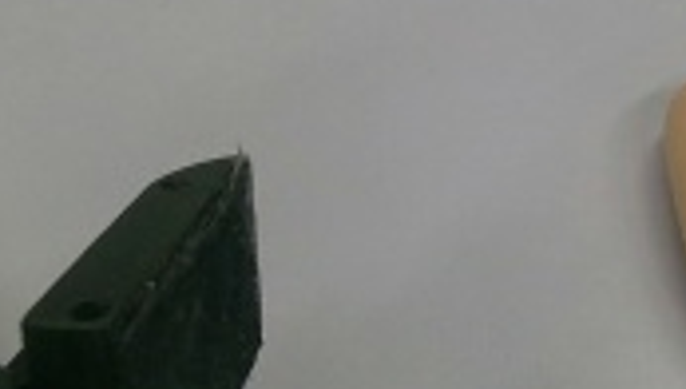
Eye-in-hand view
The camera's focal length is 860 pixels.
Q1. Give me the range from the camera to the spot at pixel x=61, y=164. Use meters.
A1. 0.222 m

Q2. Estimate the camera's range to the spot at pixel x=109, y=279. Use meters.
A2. 0.077 m

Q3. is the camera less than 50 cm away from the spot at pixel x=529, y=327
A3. yes

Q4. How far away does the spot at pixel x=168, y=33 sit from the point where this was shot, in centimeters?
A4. 24.9 cm

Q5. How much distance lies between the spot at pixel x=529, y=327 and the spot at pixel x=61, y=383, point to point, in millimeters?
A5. 139 mm

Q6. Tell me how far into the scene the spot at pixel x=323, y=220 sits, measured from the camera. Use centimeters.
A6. 21.2 cm

